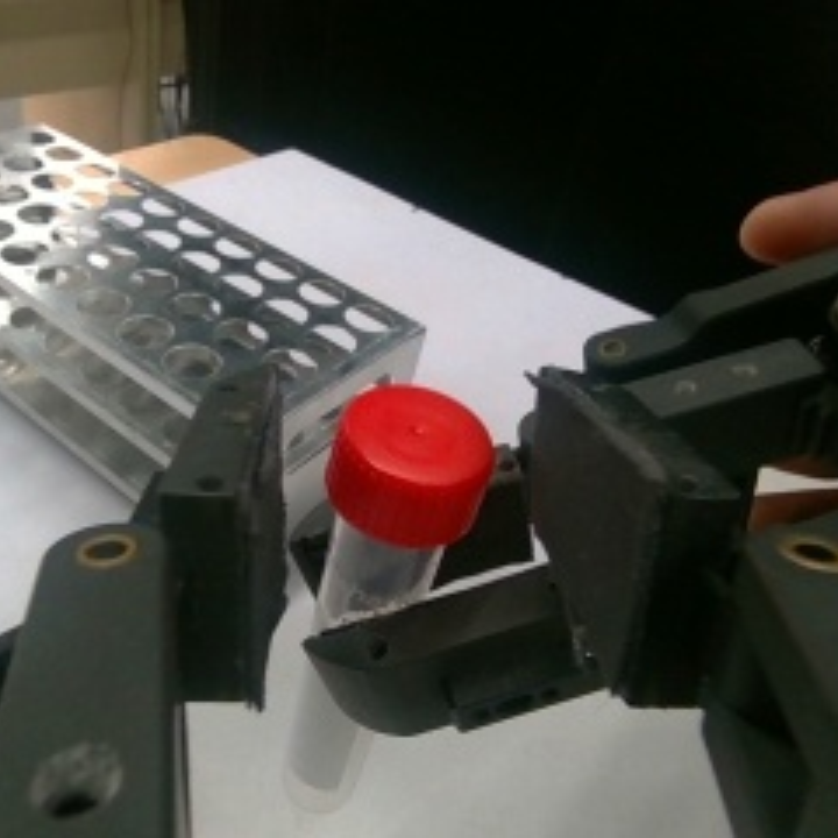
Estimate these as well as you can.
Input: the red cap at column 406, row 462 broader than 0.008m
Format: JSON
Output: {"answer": true}
